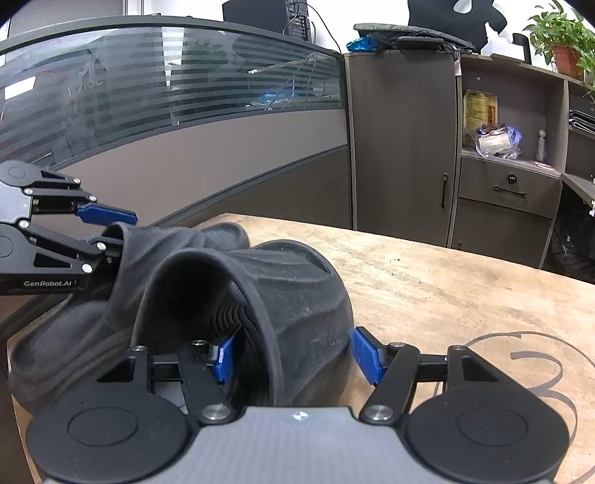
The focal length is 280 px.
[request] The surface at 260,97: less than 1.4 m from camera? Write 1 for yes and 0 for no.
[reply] 1
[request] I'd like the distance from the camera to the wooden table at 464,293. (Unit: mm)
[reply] approx. 233 mm
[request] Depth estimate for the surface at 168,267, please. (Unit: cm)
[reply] approx. 11.2 cm
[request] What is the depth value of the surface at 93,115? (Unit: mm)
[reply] approx. 275 mm
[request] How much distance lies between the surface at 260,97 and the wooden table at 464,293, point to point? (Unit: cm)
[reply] approx. 58.8 cm
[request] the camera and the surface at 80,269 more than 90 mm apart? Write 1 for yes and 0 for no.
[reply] 1
